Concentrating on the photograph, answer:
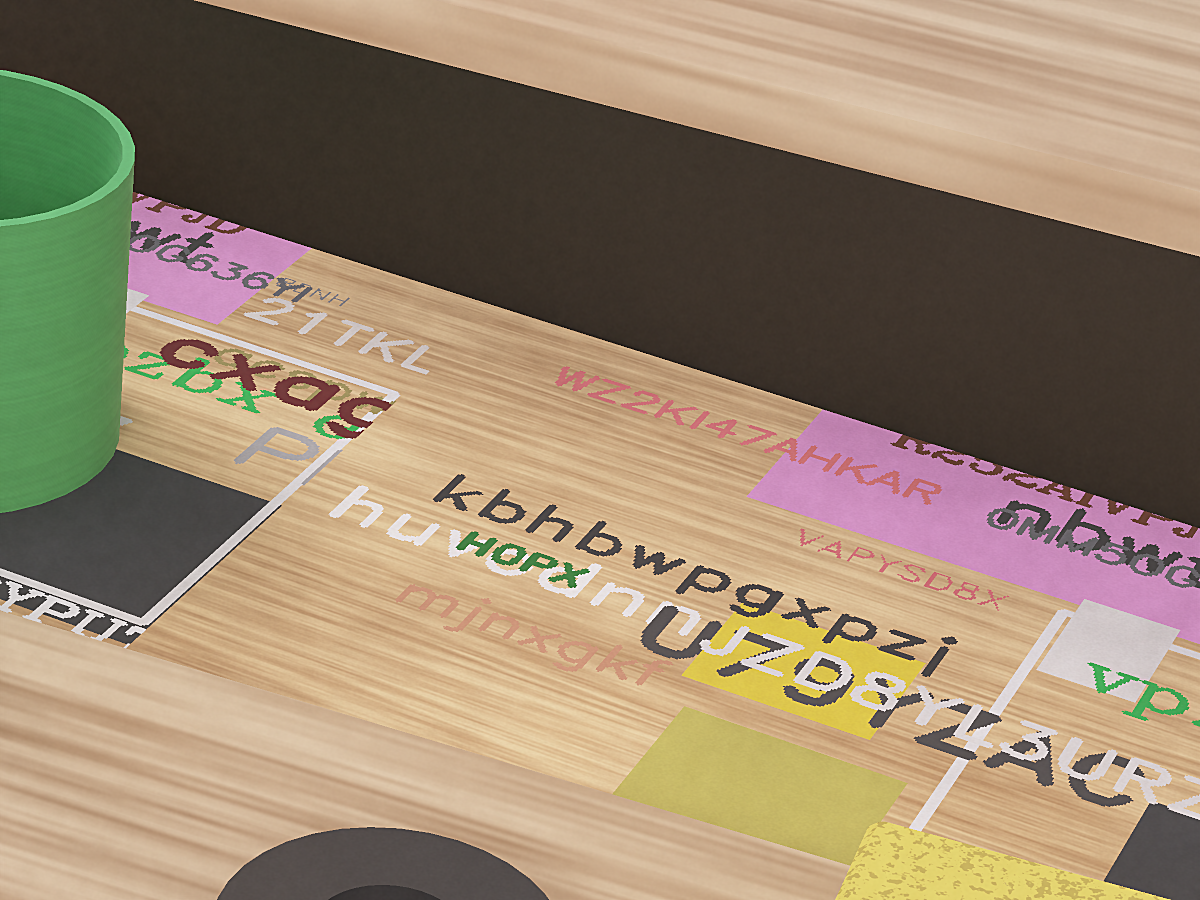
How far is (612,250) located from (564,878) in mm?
262

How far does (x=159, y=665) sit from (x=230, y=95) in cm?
24.5

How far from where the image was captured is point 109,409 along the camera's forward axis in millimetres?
964

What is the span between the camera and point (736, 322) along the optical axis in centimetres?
103.7

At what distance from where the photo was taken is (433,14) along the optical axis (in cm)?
59.0

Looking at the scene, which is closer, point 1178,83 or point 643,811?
point 1178,83

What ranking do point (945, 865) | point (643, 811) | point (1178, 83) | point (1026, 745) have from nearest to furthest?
point (1178, 83) → point (945, 865) → point (643, 811) → point (1026, 745)

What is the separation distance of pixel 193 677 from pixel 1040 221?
10.14 inches

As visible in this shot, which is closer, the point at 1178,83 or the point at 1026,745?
the point at 1178,83

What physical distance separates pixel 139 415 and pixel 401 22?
0.415 metres

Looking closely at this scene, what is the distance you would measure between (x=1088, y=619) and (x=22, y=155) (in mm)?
295

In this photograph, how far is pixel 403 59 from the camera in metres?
1.045

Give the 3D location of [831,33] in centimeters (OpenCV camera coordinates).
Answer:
(3.6, -6.4, 59.5)

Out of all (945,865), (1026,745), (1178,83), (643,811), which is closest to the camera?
(1178,83)

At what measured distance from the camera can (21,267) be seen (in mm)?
914

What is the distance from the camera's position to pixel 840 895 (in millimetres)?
777

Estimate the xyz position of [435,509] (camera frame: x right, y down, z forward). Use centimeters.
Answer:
(-4.1, 1.5, 97.1)

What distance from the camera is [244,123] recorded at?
42.37 inches

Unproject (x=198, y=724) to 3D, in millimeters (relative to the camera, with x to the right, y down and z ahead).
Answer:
(-90, 61, 861)

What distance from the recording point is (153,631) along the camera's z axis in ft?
2.983

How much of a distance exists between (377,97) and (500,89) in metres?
0.038

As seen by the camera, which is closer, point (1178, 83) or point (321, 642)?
point (1178, 83)

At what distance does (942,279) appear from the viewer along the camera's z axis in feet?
3.298
